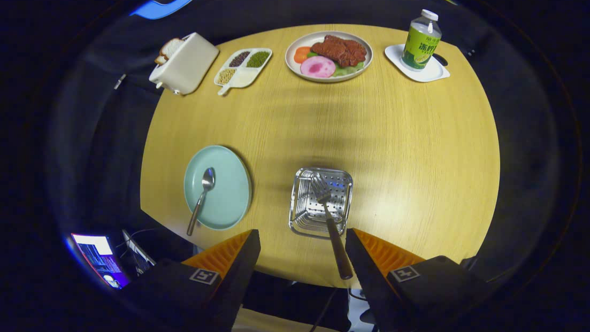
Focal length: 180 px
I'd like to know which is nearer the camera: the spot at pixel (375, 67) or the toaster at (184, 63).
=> spot at pixel (375, 67)
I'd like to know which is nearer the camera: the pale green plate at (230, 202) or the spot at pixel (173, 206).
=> pale green plate at (230, 202)
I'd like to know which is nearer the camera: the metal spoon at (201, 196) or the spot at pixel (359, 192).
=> spot at pixel (359, 192)
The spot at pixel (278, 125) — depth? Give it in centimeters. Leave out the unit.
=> 35.9
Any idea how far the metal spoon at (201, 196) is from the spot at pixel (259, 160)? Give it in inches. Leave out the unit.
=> 7.3
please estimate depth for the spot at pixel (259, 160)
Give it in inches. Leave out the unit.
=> 14.2
